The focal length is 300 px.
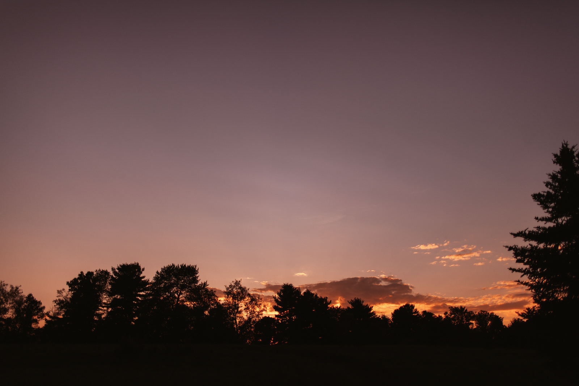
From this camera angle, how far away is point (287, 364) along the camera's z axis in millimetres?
26797

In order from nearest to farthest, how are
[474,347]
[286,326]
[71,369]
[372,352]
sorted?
[71,369], [372,352], [474,347], [286,326]

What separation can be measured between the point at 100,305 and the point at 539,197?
66441 mm

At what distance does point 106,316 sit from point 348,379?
47.8 m

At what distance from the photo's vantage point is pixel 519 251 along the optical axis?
74.6 feet

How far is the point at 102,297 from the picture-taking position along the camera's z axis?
5684 cm

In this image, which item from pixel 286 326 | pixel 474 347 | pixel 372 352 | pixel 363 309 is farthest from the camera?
pixel 363 309

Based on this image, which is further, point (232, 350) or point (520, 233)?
point (232, 350)

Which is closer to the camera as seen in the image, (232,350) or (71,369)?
(71,369)

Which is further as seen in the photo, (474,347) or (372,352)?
(474,347)

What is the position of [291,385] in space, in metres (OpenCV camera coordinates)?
(0.14, 13.59, 21.14)

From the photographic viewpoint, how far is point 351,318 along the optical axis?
240ft

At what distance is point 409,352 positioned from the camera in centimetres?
3478

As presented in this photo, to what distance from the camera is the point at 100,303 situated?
183 feet

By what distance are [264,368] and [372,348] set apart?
1829 cm

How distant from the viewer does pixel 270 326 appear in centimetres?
6191

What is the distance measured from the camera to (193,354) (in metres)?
27.2

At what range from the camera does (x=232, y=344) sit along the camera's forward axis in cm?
3519

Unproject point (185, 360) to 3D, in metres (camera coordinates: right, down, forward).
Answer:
(-8.74, 14.15, 25.19)

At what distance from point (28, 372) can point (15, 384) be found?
310 centimetres

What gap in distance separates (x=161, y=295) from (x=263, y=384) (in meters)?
43.0

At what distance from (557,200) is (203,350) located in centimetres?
3303

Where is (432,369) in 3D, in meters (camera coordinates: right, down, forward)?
(12.74, 15.73, 26.67)
